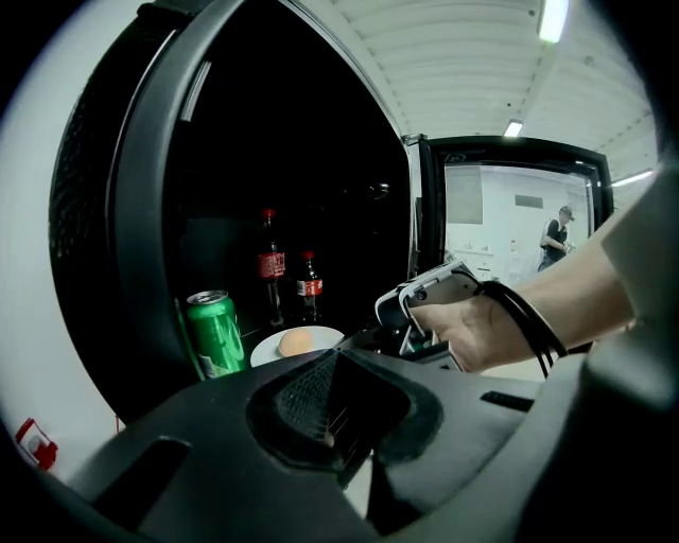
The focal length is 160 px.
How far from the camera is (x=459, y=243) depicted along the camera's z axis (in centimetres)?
325.6

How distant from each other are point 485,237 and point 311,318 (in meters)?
4.378

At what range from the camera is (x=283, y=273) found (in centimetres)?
30.7

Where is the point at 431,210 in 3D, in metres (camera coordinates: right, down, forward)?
(0.163, -0.110, 0.252)

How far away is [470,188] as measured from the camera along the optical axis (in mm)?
2898

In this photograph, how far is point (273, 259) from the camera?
28.0 centimetres

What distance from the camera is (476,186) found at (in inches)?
110.71

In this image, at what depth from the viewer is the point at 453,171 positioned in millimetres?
3019

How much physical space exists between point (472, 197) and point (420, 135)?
4278mm

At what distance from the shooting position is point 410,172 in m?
0.257

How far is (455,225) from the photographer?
3.244 metres

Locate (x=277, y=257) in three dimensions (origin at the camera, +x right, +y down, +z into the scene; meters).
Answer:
(-0.114, -0.028, 0.287)

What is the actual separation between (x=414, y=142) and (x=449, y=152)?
2.63 inches
